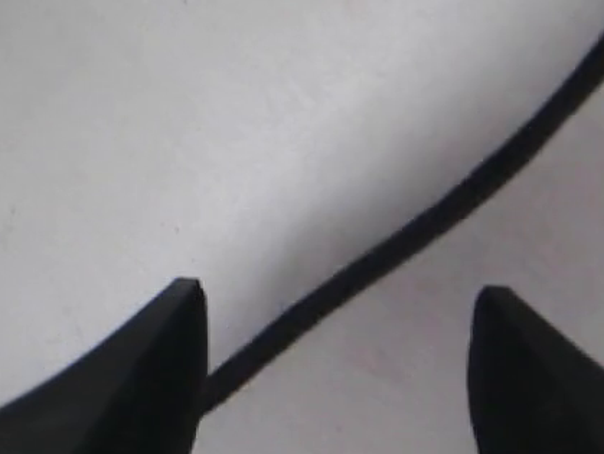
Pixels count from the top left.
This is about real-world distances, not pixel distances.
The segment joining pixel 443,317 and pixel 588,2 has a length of 84 millimeters.
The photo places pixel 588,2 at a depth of 164 millimeters.
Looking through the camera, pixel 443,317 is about 176 millimeters away.
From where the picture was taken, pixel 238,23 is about 180 millimeters away.
